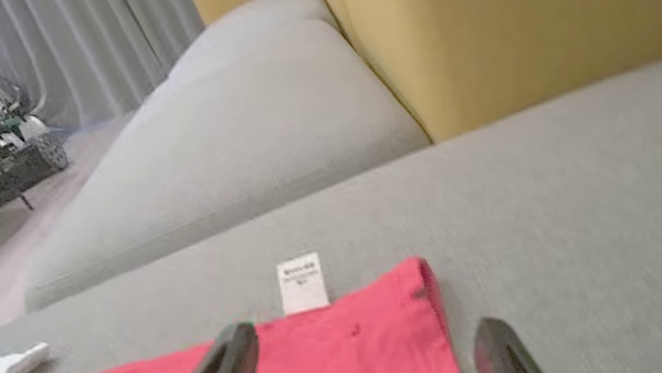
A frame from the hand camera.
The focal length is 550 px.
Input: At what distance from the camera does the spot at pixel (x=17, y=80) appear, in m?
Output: 3.539
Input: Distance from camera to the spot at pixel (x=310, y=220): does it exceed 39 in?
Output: no
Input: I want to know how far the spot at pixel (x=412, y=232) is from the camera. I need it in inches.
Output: 13.5
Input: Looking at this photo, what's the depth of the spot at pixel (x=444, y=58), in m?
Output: 0.586
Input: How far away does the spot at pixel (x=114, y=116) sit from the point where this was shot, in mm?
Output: 3649
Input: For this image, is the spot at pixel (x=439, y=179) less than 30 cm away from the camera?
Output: no
